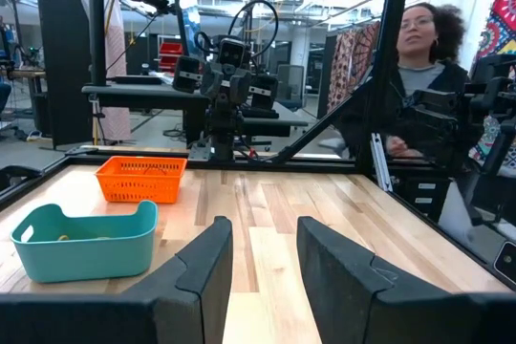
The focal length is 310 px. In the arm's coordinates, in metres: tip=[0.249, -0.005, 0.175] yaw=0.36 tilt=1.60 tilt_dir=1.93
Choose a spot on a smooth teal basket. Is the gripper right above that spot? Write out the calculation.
Smooth teal basket: at (104, 251)
Spot straight below the gripper: below the image
Gap right in the image ≈ -0.147 m
Gap up in the image ≈ 0.192 m
Image right, in the arm's axes = (cos(yaw), sin(yaw)) = (cos(0.36), sin(0.36)) = (0.936, 0.352)
Image up, in the arm's axes = (-sin(yaw), cos(yaw)) = (-0.352, 0.936)
Move = gap right × image right + gap up × image up = -0.147 × (0.936, 0.352) + 0.192 × (-0.352, 0.936) = (-0.205, 0.128) m
Target = tip + move = (0.249, -0.005) + (-0.205, 0.128) = (0.044, 0.123) m
Length of the move = √((-0.205)² + 0.128²) = 0.242 m
Lined up (within 0.02 m)? 0.242 ≥ 0.02, so no
